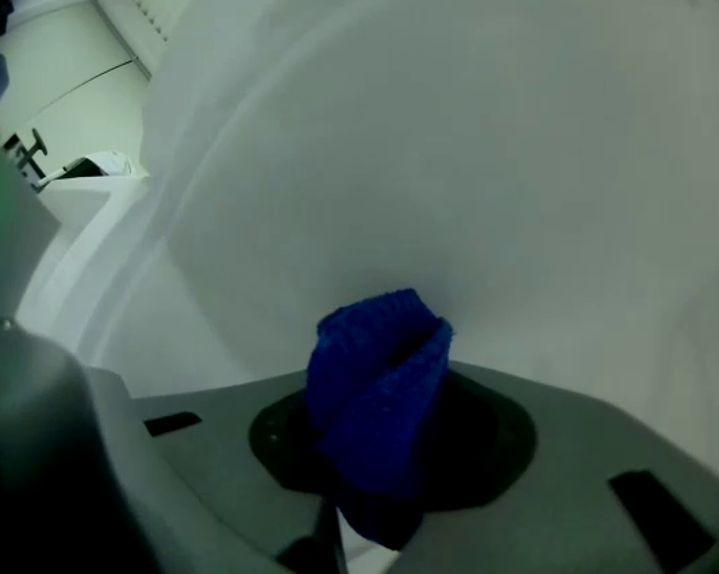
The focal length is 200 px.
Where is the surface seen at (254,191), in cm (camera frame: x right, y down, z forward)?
(-8.3, -7.1, 14.2)

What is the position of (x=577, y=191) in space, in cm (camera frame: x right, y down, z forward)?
(13.0, -5.5, 7.2)

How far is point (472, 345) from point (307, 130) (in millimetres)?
184

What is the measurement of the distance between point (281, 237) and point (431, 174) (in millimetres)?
110

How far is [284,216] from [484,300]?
144 millimetres

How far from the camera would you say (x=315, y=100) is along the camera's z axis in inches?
4.52

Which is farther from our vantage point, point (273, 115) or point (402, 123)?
point (273, 115)

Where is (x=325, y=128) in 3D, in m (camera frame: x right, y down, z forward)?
(-0.028, -0.108, 0.118)

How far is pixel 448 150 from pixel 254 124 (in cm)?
15.4

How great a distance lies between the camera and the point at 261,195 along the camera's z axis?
0.141m

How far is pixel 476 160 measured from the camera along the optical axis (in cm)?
9.5

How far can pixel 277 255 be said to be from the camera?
0.146 meters

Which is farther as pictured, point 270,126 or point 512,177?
point 270,126

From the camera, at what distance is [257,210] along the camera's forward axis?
0.144 m

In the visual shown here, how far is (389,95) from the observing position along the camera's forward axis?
99mm

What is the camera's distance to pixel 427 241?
115 millimetres

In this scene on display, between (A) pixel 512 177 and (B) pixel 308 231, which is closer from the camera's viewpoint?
(A) pixel 512 177

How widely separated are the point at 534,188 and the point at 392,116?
10.0 cm

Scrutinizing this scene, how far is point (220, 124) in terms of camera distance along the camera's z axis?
13.6 centimetres

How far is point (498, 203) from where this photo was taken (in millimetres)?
97

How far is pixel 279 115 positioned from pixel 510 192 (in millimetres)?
176
